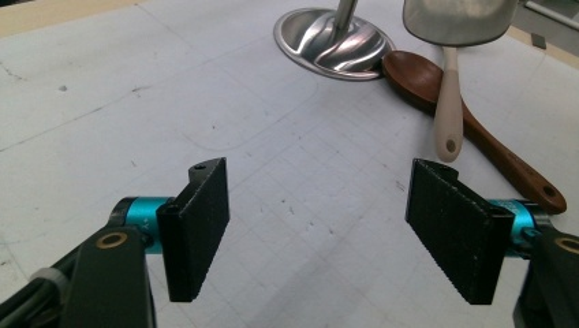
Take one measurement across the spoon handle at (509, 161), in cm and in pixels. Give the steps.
Real span ≈ 1.8 cm
Endpoints: (500, 171), (515, 155)
Span in the image = √((515 - 500)² + (171 - 155)²) = 22 px
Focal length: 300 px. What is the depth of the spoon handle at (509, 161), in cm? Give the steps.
Distance = focal length × real span / span in the image = 300 × 1.8 / 22 = 24.5 cm
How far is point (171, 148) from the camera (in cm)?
22.2
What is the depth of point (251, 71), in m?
0.292
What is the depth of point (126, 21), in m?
0.309
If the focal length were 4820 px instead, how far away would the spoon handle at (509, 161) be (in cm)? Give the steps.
Distance = focal length × real span / span in the image = 4820 × 1.8 / 22 = 394.4 cm
